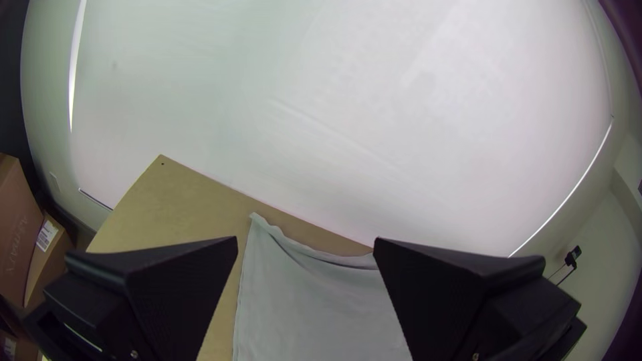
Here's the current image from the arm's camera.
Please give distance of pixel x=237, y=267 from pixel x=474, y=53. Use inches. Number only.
24.7
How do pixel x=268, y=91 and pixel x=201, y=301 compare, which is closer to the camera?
pixel x=201, y=301
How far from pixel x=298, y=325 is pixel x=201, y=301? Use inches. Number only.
14.6
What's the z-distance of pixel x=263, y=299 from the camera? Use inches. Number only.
14.8
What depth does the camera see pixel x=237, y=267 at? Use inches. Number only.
15.6
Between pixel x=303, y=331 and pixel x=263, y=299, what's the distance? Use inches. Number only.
3.8
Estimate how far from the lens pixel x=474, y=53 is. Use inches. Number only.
12.3
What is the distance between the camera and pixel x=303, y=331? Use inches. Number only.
14.2
